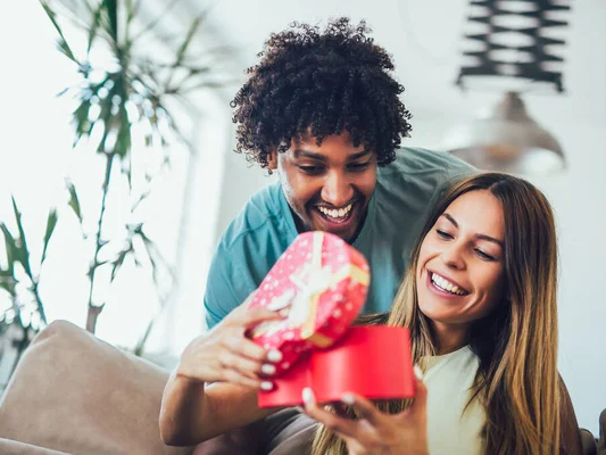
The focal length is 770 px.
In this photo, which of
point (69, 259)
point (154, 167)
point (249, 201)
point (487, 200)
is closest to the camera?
point (487, 200)

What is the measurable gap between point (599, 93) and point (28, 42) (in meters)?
2.92

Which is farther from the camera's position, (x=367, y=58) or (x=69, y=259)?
(x=69, y=259)

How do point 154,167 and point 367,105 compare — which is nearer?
point 367,105

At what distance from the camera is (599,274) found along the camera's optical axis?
4.30 metres

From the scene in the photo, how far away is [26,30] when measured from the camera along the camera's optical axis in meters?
2.60

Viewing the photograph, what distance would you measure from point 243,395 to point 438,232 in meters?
0.45

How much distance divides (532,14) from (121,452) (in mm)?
1261

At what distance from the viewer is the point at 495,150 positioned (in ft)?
5.57

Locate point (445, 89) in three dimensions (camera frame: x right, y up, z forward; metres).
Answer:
(0.78, 0.76, 4.22)

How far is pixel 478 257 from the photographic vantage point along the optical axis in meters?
1.33

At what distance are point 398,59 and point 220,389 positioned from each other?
292cm

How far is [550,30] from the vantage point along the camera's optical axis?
12.2 feet

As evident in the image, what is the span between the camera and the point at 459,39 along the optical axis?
3.56 meters

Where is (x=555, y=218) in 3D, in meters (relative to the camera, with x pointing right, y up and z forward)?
(0.51, 0.02, 1.54)

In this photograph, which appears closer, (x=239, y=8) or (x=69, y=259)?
(x=69, y=259)

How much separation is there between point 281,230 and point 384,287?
0.26 metres

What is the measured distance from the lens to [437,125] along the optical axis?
15.0 ft

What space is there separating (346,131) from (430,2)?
2.11m

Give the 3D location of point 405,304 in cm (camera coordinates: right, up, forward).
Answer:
(19, -14, 143)

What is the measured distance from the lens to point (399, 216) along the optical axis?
165 centimetres

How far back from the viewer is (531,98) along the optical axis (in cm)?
419

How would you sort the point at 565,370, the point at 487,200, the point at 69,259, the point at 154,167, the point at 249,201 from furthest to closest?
the point at 565,370, the point at 154,167, the point at 69,259, the point at 249,201, the point at 487,200
